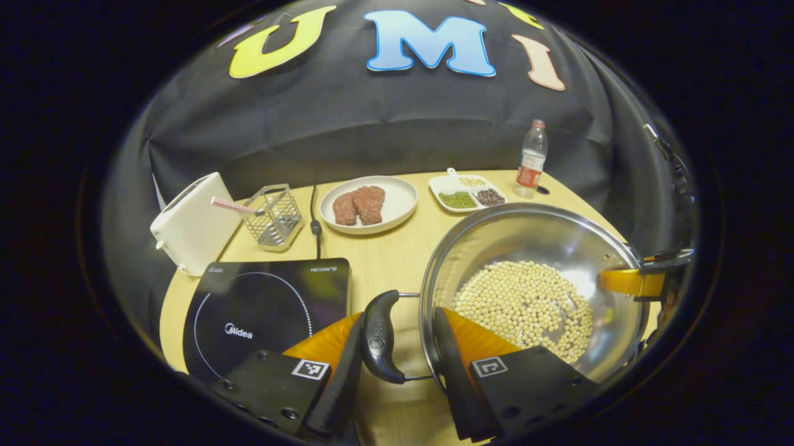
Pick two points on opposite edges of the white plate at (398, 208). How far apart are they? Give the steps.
Real span: about 21.9 cm
Opposite edges: (319, 210), (417, 199)
Apparent span = sqrt((417 - 319)^2 + (210 - 199)^2) = 99 px
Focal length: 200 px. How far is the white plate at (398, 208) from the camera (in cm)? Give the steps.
Distance = focal length * real span / apparent span = 200 * 21.9 / 99 = 44.2 cm
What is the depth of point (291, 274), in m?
0.223
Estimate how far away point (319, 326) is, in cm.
16.5
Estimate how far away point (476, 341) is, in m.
0.087
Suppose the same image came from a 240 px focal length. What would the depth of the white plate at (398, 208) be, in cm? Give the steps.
Distance = focal length * real span / apparent span = 240 * 21.9 / 99 = 53.1 cm
